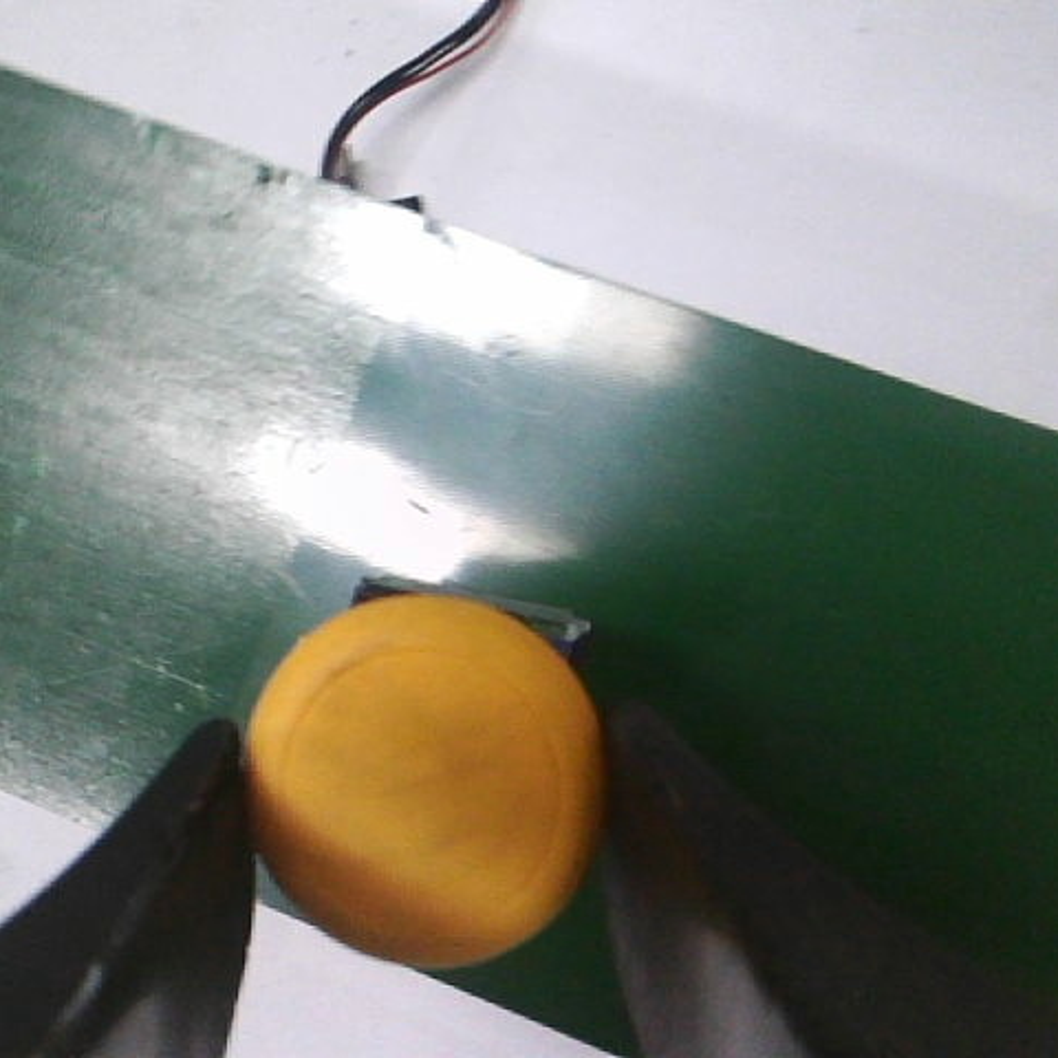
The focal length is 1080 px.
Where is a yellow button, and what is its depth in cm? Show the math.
Position in the image: (426, 776)
Edge pixels: (425, 596), (425, 966)
Apparent size = 966 - 596 = 370 px
Physical size ~ 3.6 cm
Distance from the camera = focal length * physical size / apparent size = 1080 * 3.6 / 370 = 10.5 cm
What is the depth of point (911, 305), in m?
0.29
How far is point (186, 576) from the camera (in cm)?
23.2
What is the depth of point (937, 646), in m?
0.21
